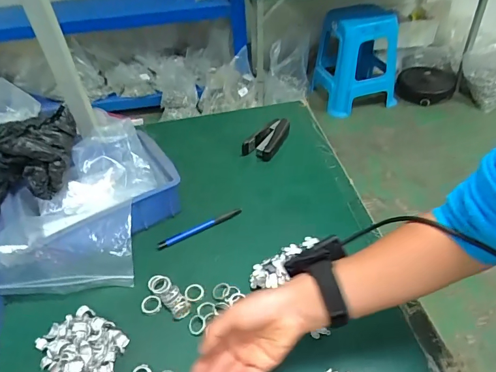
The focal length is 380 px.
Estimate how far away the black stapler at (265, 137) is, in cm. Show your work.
Edge pixels: (243, 156), (289, 121)
Actual size across the view ~ 11.3 cm
Apparent size = sqrt((289 - 243)**2 + (156 - 121)**2) = 58 px
Distance = focal length * actual size / apparent size = 380 * 11.3 / 58 = 74.0 cm
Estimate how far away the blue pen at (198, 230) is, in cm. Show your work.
Edge pixels: (157, 247), (241, 210)
Actual size across the view ~ 14.6 cm
Apparent size = sqrt((241 - 157)**2 + (247 - 210)**2) = 92 px
Distance = focal length * actual size / apparent size = 380 * 14.6 / 92 = 60.3 cm
